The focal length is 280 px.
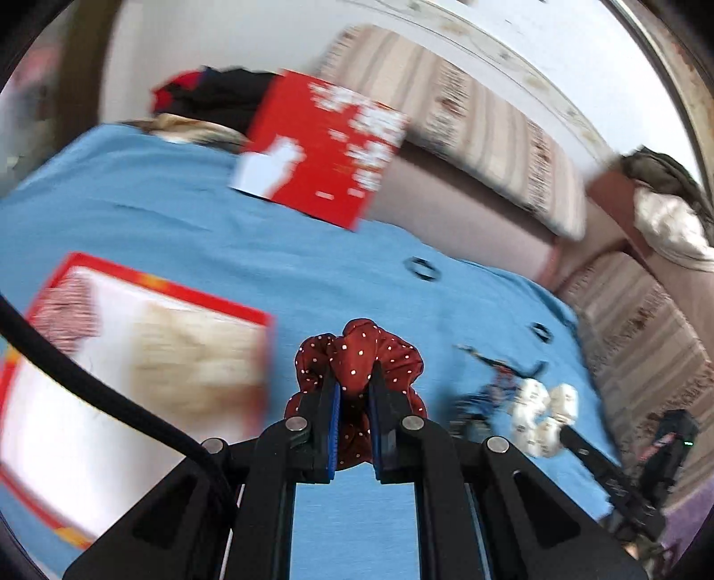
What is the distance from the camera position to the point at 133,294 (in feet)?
0.700

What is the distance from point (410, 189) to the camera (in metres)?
0.537

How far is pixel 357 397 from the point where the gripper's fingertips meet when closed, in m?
0.031

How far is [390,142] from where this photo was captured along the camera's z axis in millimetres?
408

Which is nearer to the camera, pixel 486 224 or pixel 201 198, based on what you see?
pixel 201 198

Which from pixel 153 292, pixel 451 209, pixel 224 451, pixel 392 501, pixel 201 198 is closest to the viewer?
pixel 224 451

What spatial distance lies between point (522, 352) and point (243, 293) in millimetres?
472

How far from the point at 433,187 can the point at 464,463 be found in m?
0.565

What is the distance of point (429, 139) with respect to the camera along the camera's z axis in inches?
17.43

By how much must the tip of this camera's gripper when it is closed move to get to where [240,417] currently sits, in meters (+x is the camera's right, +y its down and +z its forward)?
(-0.094, 0.062, 0.066)

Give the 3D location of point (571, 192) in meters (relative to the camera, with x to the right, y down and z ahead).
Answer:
(0.586, -0.290, 0.531)

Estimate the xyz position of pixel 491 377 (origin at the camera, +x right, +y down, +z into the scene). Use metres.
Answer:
(0.207, 0.119, 0.370)

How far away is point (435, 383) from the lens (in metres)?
0.316

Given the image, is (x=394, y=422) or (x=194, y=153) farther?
(x=194, y=153)

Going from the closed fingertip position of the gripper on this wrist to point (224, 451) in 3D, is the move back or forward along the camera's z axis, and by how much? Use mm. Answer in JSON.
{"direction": "back", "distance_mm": 66}

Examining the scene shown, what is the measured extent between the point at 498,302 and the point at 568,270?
1.277 feet

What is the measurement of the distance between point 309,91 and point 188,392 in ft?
1.491

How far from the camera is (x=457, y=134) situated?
0.441 meters

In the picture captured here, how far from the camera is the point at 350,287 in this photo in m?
0.365

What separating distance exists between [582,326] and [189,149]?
105.9cm

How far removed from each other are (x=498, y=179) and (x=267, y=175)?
45.3 centimetres

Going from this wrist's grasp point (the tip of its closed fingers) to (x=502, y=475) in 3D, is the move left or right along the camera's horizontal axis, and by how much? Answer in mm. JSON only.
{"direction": "right", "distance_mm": 38}

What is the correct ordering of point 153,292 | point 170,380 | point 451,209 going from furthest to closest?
point 451,209
point 153,292
point 170,380

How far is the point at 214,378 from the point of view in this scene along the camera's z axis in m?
0.179

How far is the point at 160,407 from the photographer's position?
0.160 metres

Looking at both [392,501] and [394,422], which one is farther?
[392,501]

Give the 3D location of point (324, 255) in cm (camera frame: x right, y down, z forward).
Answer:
(-4.5, -6.3, 39.3)
